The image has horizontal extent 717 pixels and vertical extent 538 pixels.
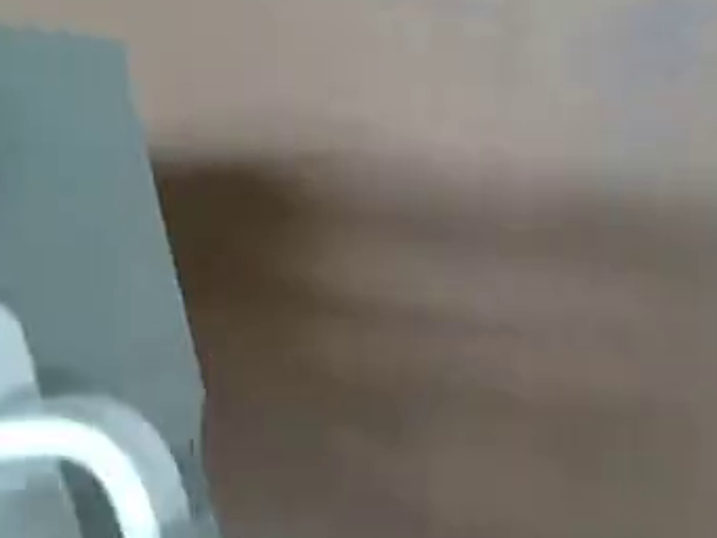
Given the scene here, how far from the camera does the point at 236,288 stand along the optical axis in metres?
0.41

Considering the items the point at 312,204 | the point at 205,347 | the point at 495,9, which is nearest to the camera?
the point at 495,9

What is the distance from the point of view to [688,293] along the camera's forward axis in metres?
0.35

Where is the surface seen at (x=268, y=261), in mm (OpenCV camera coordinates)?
(-44, -3, 398)

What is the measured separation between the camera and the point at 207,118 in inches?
15.41

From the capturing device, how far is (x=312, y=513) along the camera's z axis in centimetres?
42.1

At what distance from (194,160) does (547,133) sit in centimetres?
16.6

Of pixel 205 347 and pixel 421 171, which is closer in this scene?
pixel 421 171

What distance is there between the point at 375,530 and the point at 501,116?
0.709ft

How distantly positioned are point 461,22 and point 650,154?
99 millimetres

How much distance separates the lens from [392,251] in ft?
1.26

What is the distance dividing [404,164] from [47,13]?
18.8 centimetres

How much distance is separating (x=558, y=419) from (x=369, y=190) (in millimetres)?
140

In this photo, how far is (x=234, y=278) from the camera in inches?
15.91

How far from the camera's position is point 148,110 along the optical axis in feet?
1.31

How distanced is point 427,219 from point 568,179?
0.07 m

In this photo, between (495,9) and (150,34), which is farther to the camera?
(150,34)

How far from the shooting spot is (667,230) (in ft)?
1.15

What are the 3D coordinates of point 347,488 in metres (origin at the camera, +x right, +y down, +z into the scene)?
(-0.005, 0.114, 0.413)

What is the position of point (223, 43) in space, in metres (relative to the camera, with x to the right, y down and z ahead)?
(-0.062, -0.103, 0.383)

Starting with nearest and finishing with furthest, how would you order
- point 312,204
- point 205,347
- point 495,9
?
point 495,9 → point 312,204 → point 205,347

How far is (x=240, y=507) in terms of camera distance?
0.43 metres

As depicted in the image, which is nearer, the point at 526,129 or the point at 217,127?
the point at 526,129
